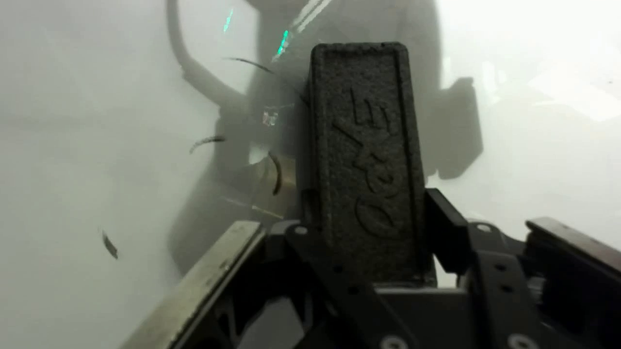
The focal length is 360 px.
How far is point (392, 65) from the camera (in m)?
0.171
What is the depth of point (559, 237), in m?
0.113
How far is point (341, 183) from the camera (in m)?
0.153
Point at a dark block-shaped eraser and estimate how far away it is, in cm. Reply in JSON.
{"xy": [367, 167], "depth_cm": 15.5}
